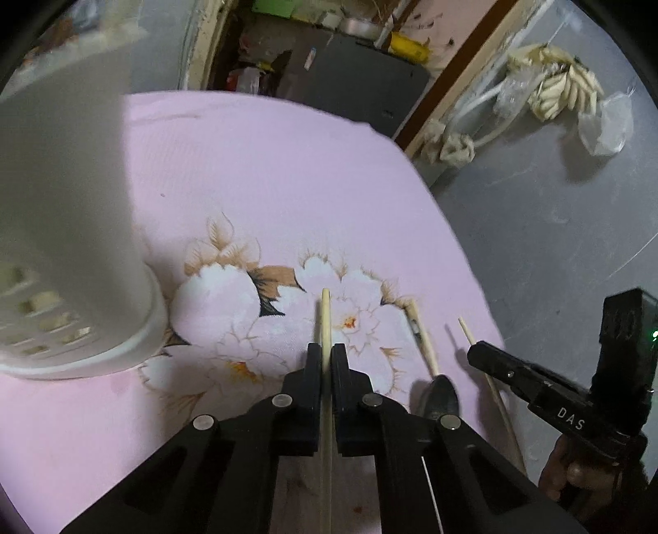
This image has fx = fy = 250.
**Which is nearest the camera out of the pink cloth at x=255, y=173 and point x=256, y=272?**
point x=256, y=272

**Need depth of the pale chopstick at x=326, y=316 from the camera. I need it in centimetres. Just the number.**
14.0

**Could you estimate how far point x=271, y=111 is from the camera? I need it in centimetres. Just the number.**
24.7

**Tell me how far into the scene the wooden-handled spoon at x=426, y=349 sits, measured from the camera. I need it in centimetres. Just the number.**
16.7

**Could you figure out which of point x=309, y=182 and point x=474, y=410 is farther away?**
point x=309, y=182

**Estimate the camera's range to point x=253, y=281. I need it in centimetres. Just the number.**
13.8

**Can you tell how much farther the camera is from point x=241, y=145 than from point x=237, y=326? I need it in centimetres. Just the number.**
6.8

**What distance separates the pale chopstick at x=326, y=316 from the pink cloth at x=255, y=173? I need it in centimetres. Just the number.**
13.2

